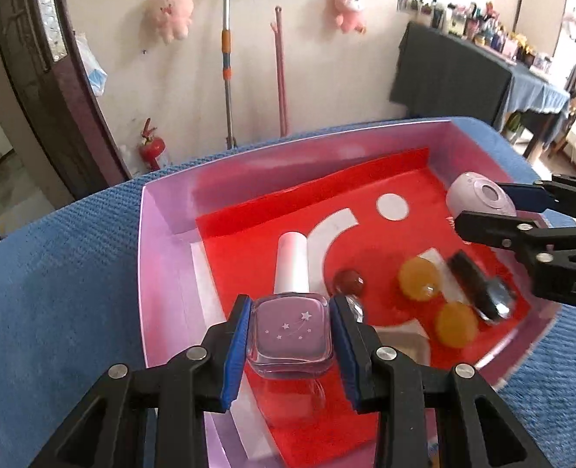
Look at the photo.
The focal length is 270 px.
What is the depth separation between the pink nail polish bottle near (291, 335) and the red-capped small bottle near (348, 285), the farther of the two?

7.9 cm.

Please tell me whether the dark bottle near (480, 289) or point (103, 102) is farther from the camera.

Point (103, 102).

Need depth of point (176, 294) from the camera.

19.1 cm.

Along the viewing direction, how far away is point (176, 42)?

80.1 cm.

